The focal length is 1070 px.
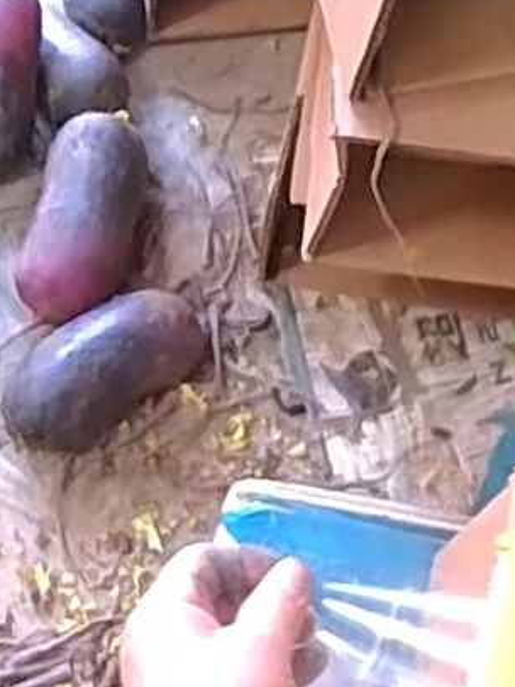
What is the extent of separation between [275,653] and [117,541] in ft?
0.923

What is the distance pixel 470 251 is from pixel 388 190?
5.8 cm

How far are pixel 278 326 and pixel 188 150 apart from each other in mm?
153

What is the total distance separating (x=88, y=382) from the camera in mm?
631

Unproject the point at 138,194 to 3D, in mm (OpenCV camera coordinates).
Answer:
(-79, -99, 700)

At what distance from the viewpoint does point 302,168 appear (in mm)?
610

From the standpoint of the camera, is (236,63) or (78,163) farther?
(236,63)

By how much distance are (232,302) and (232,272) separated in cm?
3.2

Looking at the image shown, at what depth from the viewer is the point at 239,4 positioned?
786mm

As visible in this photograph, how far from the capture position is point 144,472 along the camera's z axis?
2.194ft

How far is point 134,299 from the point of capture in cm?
65.5

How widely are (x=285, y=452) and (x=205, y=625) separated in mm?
283

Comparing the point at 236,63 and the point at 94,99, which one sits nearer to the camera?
the point at 94,99

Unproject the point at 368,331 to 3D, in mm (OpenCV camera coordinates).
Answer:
(72, -9, 704)

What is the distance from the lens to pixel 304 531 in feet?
1.826

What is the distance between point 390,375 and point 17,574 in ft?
0.856

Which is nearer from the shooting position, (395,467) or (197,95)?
(395,467)

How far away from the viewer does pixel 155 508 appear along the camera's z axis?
660 millimetres

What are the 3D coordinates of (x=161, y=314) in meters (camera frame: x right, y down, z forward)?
(-0.058, -0.018, 0.649)

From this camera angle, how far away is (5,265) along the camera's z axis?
2.349ft

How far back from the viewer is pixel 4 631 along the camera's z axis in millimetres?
626
